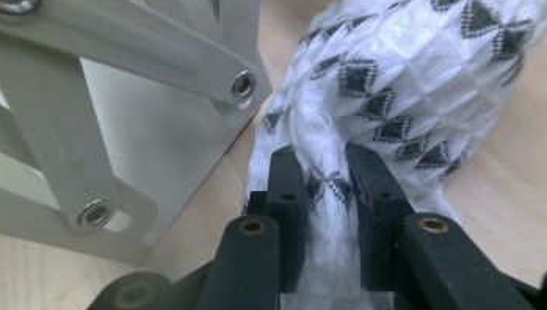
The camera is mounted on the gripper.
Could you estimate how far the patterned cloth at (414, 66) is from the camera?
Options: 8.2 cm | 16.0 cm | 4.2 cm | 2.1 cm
8.2 cm
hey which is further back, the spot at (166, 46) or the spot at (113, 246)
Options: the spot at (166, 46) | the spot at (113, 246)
the spot at (113, 246)
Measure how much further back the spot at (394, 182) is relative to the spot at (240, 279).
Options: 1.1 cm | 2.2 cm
2.2 cm
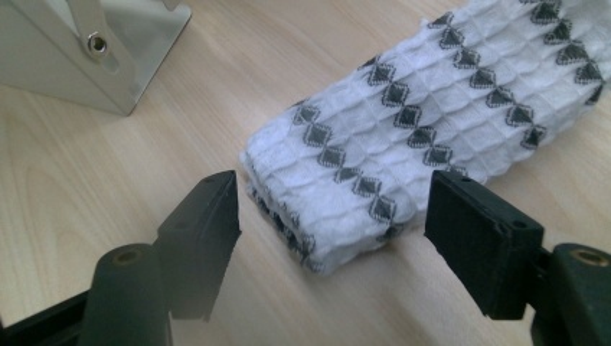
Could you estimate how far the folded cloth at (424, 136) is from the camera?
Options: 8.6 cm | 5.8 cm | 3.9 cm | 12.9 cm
12.9 cm
